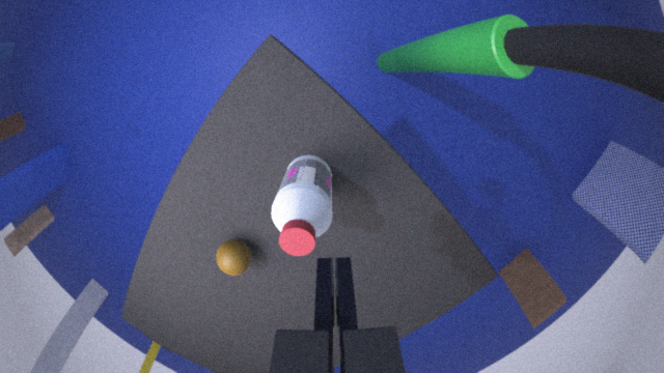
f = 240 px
Input: How far is the ball located at x=233, y=257 from where the picture was taken in inches? A rough figure will do.
Output: 13 in
Input: Roughly how much farther back than the spot at pixel x=246, y=107 is the spot at pixel x=63, y=155 in inches? A rough figure will do.
Output: 28 in
Input: Between the spot at pixel x=259, y=128 and the spot at pixel x=481, y=246, what's closest to the camera?
Output: The spot at pixel x=259, y=128
Input: Measure the ball located at x=233, y=257 to the bottle located at x=303, y=204, straight line. [inches] A rough figure will do.
Output: 7 in
Input: Estimate the real-world distance between the spot at pixel x=89, y=141 and the spot at pixel x=246, y=107. [inches] A rough figure will do.
Output: 67 in
